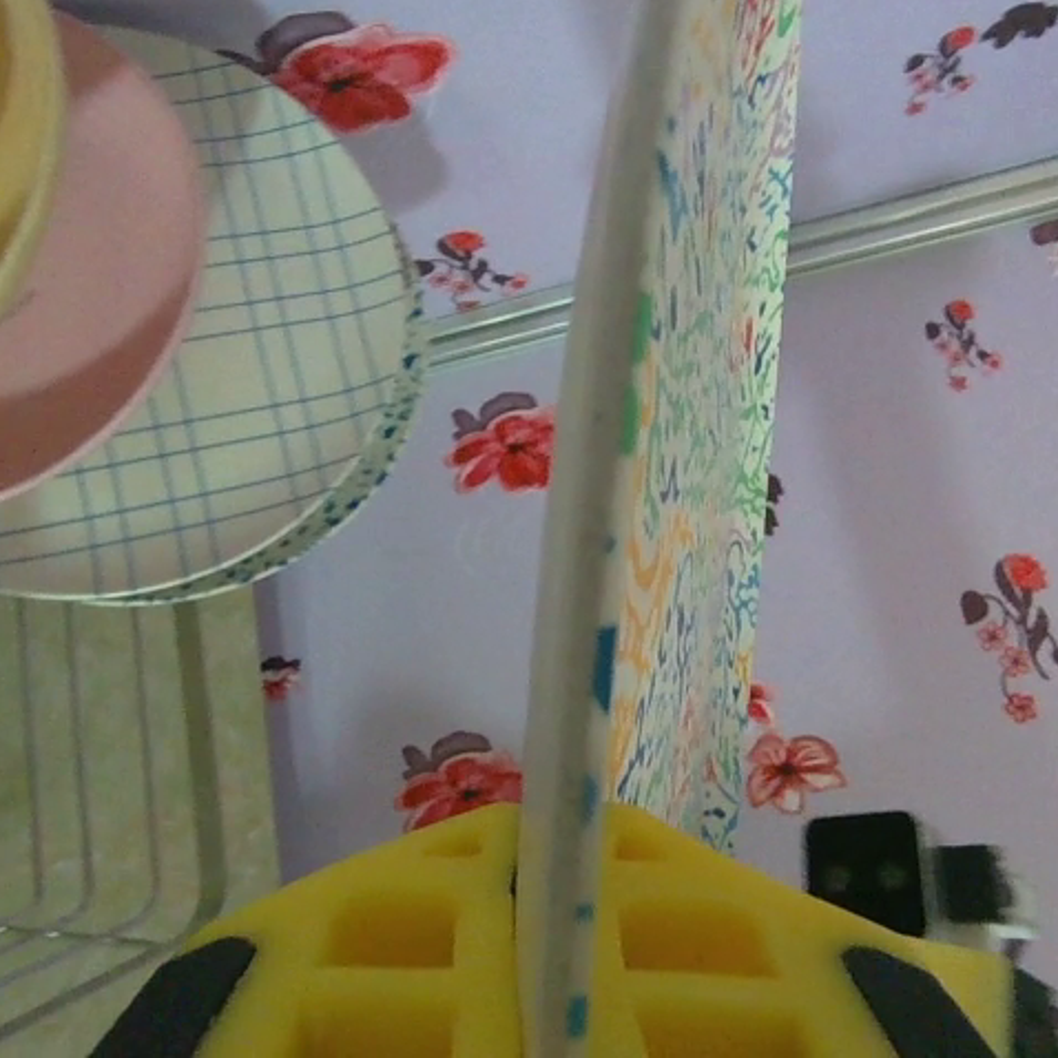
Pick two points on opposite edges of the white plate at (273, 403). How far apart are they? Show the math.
Actual size ≈ 23.6 cm
Edges: (62, 597), (312, 118)
Apparent size = √((312 − 62)² + (597 − 118)²) = 540 px
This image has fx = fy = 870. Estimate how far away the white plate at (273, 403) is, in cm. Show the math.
Distance = focal length × actual size ÷ apparent size = 870 × 23.6 ÷ 540 = 38.0 cm
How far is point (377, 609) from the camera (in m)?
0.71
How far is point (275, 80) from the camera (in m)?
0.44
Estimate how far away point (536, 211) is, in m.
0.59
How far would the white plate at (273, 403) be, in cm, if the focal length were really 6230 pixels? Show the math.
Distance = focal length × actual size ÷ apparent size = 6230 × 23.6 ÷ 540 = 272.3 cm
